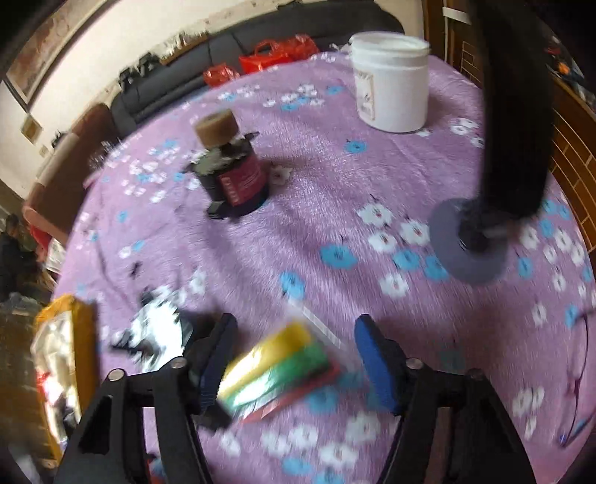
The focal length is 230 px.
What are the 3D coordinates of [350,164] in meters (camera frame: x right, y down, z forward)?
(0.056, -0.092, 0.210)

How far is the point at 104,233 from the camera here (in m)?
0.294

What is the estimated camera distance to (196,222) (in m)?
0.224

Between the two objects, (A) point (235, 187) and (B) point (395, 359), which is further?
(A) point (235, 187)

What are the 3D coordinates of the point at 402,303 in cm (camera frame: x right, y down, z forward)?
(7.8, 3.4, 14.9)

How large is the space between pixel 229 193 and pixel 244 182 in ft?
0.051

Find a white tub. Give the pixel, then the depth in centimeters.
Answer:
(391,86), 16.1 centimeters

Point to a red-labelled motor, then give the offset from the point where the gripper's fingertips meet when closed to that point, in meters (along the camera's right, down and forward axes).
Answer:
[235,179], offset (-0.050, -0.101, 0.049)

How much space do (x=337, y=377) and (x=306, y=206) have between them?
0.469ft

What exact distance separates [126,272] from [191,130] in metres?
0.265

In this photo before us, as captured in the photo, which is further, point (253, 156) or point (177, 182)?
point (177, 182)

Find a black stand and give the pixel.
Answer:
[473, 242]

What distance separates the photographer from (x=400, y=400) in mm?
61

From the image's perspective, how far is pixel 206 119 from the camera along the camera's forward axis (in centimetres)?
15.5

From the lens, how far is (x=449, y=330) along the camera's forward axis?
13.2 centimetres

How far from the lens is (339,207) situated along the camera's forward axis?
0.628 ft

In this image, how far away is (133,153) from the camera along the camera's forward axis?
394 mm

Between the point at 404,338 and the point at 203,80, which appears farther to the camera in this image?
the point at 203,80

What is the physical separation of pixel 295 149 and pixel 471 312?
23.5 cm

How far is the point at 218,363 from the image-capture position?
83 mm
